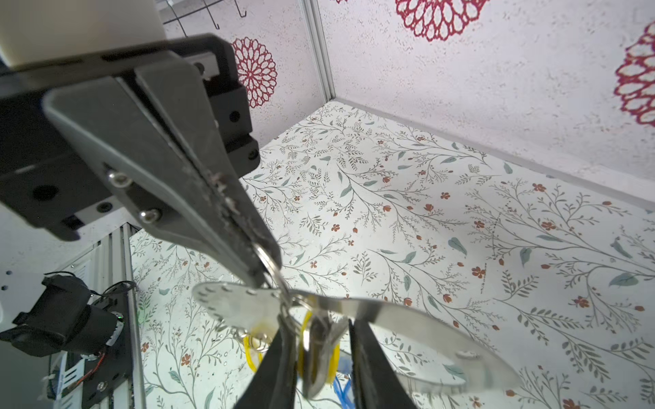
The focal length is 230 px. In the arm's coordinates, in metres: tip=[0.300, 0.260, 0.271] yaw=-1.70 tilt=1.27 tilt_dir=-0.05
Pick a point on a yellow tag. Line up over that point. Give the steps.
Yellow tag: at (302, 348)
Spot straight below the gripper: (323, 329)
Error right in the image: about -0.005 m
Error up in the image: about -0.009 m
Image right, in the arm's axes = (cos(yaw), sin(yaw)) = (cos(-1.70), sin(-1.70)) = (-0.129, -0.992)
Image up, in the arm's axes = (-sin(yaw), cos(yaw)) = (0.992, -0.129)
Move = error right * image right + error up * image up = -0.005 * (-0.129, -0.992) + (-0.009) * (0.992, -0.129) = (-0.008, 0.006) m
New position = tip + move = (0.300, 0.260) + (-0.008, 0.006) = (0.292, 0.266) m
Distance to move = sqrt((-0.008)^2 + 0.006^2) = 0.010 m
Already lined up (within 0.02 m)? 0.010 < 0.02, so yes
